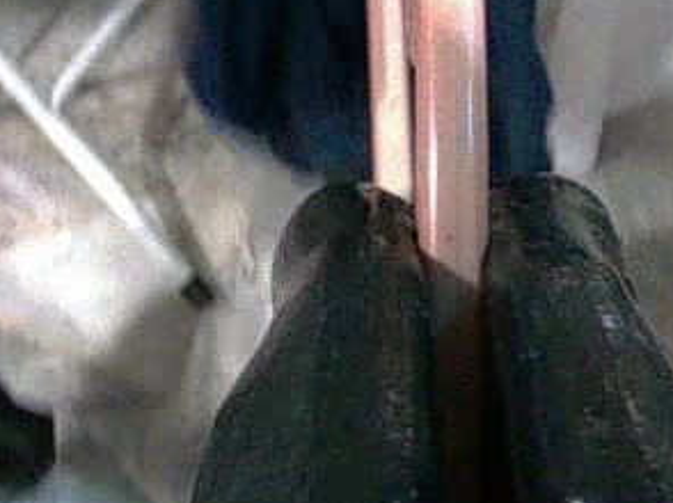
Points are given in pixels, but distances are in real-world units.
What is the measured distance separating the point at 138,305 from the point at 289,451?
0.90 metres

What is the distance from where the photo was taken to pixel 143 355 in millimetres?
910

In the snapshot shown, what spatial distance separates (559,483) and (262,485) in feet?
0.06

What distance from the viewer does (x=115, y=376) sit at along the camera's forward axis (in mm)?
901

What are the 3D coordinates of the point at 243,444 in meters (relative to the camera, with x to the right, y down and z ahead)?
(-0.006, 0.013, 0.062)

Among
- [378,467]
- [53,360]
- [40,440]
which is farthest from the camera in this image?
[53,360]

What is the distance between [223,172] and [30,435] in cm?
65.1

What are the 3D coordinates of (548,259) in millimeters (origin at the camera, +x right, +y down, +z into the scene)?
(17, 1, 73)

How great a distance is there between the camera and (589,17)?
0.84m

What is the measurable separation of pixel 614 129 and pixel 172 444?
0.57 m

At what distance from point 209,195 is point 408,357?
3.112 feet

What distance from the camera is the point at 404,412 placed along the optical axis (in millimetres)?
62

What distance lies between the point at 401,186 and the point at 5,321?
905 mm

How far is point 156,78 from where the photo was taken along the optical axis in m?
1.10

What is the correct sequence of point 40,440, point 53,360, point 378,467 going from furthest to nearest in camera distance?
1. point 53,360
2. point 40,440
3. point 378,467

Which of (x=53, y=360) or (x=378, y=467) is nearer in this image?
(x=378, y=467)

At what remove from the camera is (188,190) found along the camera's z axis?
100.7 cm

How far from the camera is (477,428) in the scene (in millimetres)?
76

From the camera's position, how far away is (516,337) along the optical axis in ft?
0.22

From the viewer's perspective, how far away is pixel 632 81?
1.01 meters

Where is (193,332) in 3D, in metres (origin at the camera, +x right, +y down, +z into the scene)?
(-0.139, 0.078, 0.919)

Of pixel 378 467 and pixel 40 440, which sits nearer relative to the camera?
pixel 378 467
